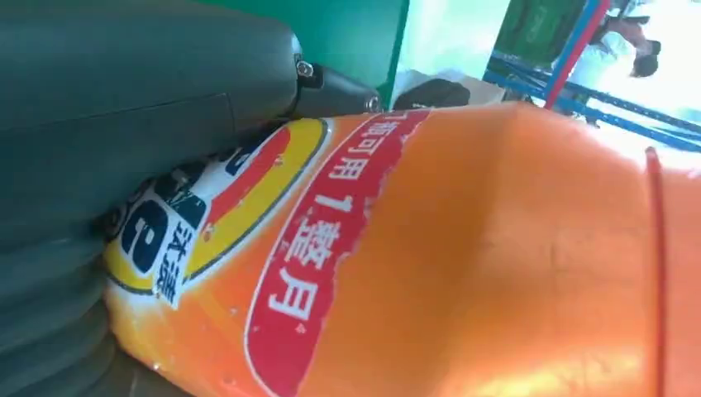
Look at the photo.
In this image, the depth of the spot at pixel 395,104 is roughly 83.5 centimetres.
